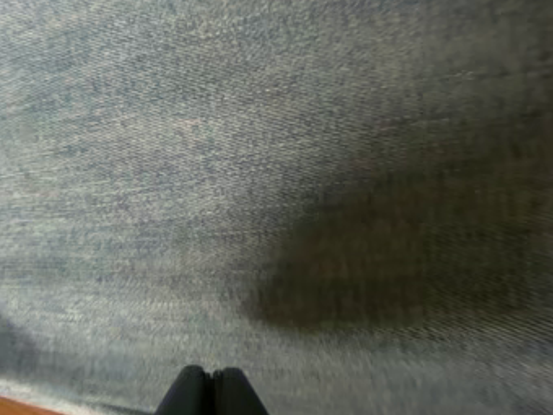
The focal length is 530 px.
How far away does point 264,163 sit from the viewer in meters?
0.114

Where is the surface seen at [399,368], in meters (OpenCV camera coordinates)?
(0.026, 0.035, 0.120)

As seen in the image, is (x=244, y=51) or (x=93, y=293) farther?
(x=93, y=293)

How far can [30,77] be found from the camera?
128 mm

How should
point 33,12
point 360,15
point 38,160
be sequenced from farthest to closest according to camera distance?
point 38,160
point 33,12
point 360,15

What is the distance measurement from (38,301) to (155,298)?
0.050m

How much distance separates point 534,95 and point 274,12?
4.6 centimetres

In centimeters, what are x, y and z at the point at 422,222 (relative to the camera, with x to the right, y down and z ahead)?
(2.8, 0.3, 10.6)

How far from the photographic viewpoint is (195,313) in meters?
0.138

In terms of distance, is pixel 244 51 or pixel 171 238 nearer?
pixel 244 51

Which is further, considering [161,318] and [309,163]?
[161,318]

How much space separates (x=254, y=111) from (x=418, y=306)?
5.3 centimetres

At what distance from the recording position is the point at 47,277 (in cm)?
15.6

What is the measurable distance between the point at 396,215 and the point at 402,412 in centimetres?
4.8

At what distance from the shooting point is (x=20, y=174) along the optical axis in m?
0.144

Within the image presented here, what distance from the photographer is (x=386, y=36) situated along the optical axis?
0.307ft

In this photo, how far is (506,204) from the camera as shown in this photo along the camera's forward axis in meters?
0.099

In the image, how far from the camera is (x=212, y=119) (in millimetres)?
114

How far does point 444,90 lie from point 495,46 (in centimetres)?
1.0

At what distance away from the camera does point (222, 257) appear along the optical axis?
128mm

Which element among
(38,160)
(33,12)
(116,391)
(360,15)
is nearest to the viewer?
(360,15)

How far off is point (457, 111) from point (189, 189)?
0.060m

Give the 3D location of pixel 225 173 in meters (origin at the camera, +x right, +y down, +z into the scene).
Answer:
(-0.012, -0.008, 0.118)
